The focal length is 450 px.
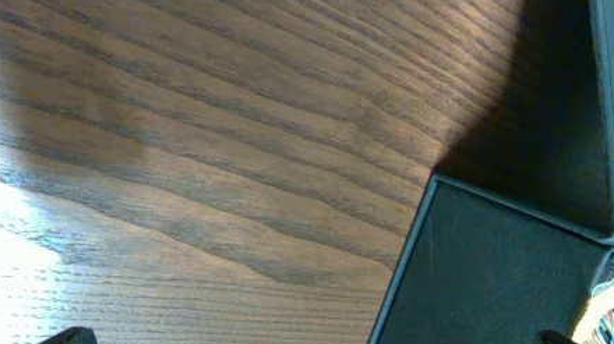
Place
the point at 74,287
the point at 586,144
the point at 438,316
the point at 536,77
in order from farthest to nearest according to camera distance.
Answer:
1. the point at 586,144
2. the point at 536,77
3. the point at 438,316
4. the point at 74,287

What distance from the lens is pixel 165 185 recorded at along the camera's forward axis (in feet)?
0.51

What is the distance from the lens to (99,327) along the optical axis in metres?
0.16

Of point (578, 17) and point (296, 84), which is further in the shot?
point (578, 17)

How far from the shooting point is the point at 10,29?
0.12 m

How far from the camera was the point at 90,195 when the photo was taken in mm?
144

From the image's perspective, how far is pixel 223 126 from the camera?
158 mm

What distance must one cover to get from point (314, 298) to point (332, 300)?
1.0cm

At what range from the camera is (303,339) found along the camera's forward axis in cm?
20.1

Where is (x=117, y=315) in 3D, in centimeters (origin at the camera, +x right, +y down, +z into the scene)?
(-6.7, 5.1, 15.9)

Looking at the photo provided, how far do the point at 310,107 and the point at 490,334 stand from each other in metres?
0.11

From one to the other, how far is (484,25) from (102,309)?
190 millimetres

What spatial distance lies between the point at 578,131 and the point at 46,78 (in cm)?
25.3

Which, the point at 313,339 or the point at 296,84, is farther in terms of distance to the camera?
the point at 313,339

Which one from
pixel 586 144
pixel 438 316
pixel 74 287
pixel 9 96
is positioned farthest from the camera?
pixel 586 144

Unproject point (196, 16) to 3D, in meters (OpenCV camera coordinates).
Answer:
(-0.035, -0.049, 0.144)

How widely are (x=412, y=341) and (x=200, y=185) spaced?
0.382ft

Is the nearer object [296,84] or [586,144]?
[296,84]

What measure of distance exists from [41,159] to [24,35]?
0.115 feet

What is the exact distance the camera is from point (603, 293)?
144 mm

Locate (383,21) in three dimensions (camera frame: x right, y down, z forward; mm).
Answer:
(29, -57, 175)

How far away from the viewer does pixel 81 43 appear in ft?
0.43

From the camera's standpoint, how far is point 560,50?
22.4cm
